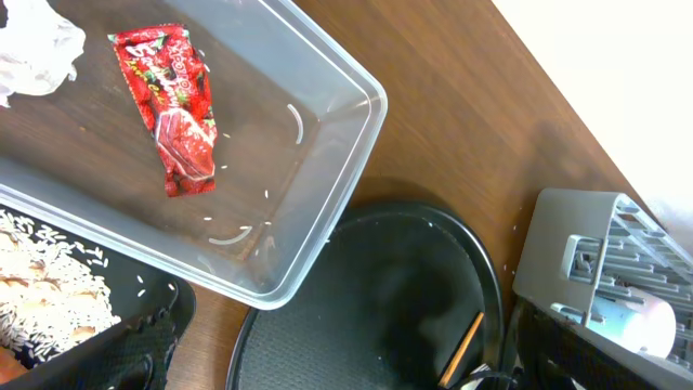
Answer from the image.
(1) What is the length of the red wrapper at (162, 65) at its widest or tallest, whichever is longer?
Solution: around 132 millimetres
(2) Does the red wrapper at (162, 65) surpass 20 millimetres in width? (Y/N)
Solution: Y
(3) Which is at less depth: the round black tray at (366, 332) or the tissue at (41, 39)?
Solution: the tissue
